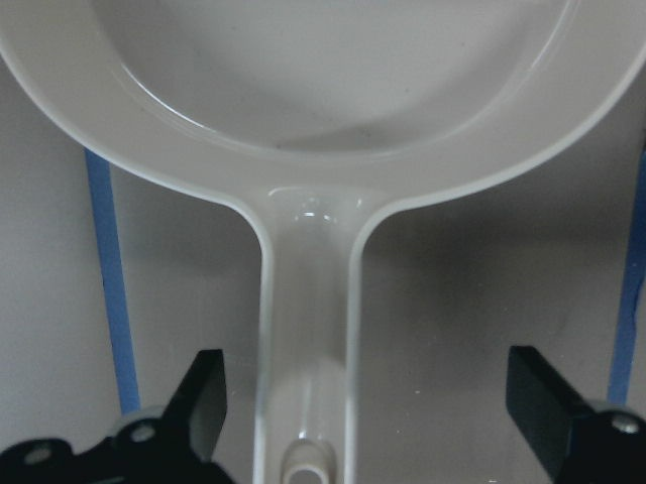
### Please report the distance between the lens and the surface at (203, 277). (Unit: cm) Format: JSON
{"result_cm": 21.6}

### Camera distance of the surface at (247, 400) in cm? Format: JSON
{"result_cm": 23.0}

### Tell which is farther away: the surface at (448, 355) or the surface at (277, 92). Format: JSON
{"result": "surface at (448, 355)"}

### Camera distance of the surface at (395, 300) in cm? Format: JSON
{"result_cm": 21.8}

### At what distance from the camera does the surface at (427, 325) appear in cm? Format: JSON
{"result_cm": 22.1}

